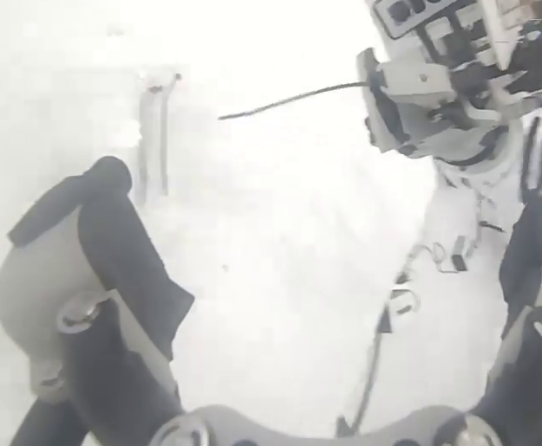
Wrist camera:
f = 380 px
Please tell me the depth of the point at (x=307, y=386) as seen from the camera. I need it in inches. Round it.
16 inches
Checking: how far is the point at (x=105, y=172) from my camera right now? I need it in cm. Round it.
11 centimetres
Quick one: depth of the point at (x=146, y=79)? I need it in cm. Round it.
32 centimetres
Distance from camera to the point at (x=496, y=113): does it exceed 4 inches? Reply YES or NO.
YES
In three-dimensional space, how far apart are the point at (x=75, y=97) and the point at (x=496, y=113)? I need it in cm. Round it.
28 centimetres
